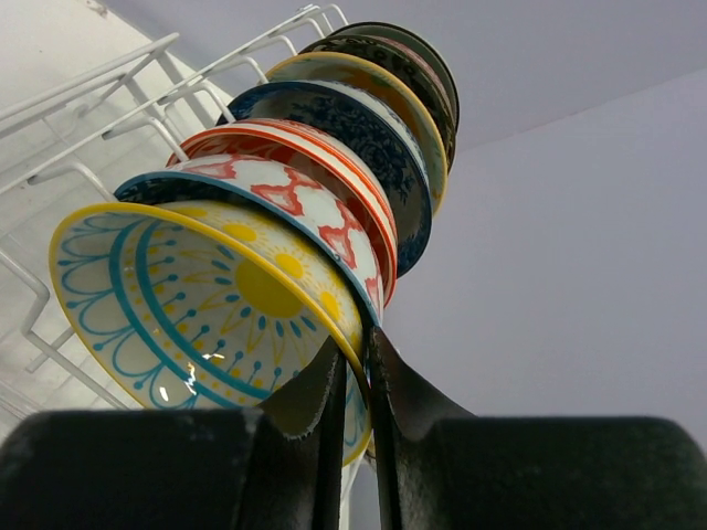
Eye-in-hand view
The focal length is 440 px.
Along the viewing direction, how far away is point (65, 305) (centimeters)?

Close to 16.0 centimeters.

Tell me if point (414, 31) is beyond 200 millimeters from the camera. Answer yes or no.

yes

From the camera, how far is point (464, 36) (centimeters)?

About 51.1 centimeters.

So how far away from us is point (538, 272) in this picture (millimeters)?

Roughly 609 millimeters.

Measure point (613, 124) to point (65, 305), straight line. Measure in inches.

Best guess: 26.6 inches.

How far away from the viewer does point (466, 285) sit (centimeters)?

Estimated at 66.6 centimeters.

